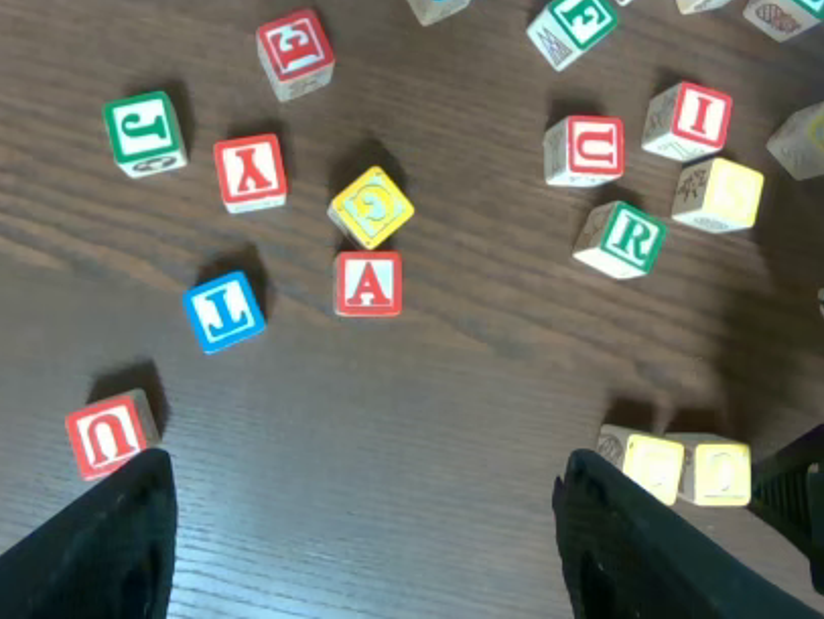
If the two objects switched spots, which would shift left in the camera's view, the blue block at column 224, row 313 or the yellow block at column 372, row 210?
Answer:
The yellow block
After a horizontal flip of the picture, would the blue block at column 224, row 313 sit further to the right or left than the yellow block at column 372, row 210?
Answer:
Right
